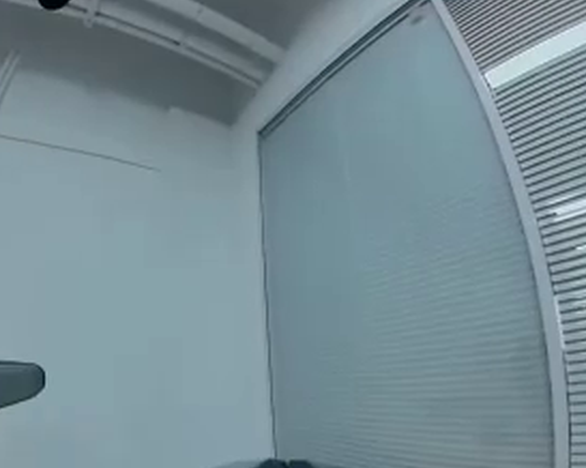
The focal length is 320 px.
Q1. How far is the spot at pixel (557, 372) from me, looking through this camera? No need to be exact. Tell me briefly.
A1. Roughly 22 inches.

Q2. How far is the spot at pixel (565, 121) from me, looking through this camera? No need to be exact. Tell me briefly.
A2. Roughly 27 inches.

Q3. How far is the spot at pixel (546, 112) from me, looking through this camera? No need to be exact. Tell me briefly.
A3. Roughly 29 inches.

Q4. How far is the spot at pixel (372, 230) from me, looking through this camera? No need to be exact. Tell me briefly.
A4. Roughly 43 inches.

